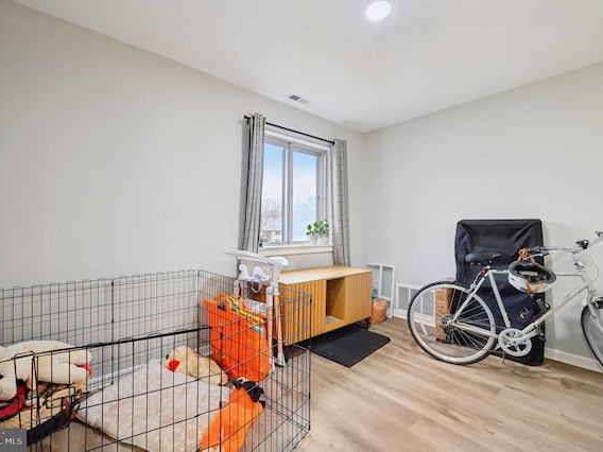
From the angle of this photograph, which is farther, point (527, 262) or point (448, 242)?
point (448, 242)

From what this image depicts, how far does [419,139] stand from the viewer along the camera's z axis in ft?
11.4

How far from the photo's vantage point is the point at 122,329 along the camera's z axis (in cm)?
204

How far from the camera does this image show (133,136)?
209 cm

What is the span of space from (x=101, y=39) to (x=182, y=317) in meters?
2.23

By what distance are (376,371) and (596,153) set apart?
102 inches

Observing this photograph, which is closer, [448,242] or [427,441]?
[427,441]

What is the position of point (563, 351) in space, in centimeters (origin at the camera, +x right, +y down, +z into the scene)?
(229, 111, 250)

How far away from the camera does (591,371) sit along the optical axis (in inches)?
91.9

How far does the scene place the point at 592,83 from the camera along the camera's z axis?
2.41m

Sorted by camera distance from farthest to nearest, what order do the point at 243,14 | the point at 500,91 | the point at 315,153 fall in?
1. the point at 315,153
2. the point at 500,91
3. the point at 243,14

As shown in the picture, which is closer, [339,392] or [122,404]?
[122,404]

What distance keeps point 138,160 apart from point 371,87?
224 cm

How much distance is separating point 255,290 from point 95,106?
1.90 meters

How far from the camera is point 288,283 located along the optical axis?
7.96ft

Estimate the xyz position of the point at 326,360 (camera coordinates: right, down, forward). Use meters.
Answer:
(0.22, 1.19, 2.45)

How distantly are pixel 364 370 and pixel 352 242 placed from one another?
1.89 m

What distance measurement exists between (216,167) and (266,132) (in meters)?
0.76

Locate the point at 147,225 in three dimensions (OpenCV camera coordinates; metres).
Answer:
(-1.24, 0.00, 2.16)

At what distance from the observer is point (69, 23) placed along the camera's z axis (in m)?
1.85

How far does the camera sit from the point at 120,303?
204cm

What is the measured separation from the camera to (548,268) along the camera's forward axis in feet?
7.71

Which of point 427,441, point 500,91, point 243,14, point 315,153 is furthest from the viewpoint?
point 315,153
